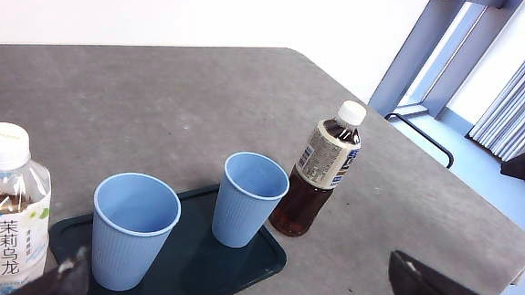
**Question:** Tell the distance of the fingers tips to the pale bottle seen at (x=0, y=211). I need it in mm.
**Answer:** 222 millimeters

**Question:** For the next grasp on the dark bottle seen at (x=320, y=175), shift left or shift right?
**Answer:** right

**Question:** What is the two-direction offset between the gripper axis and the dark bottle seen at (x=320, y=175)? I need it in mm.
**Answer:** 105 millimeters right, 133 millimeters down

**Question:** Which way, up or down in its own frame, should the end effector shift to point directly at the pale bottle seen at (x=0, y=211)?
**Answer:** down

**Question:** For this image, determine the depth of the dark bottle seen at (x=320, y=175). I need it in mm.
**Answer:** 548 millimeters

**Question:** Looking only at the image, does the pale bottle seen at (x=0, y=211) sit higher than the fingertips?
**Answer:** yes

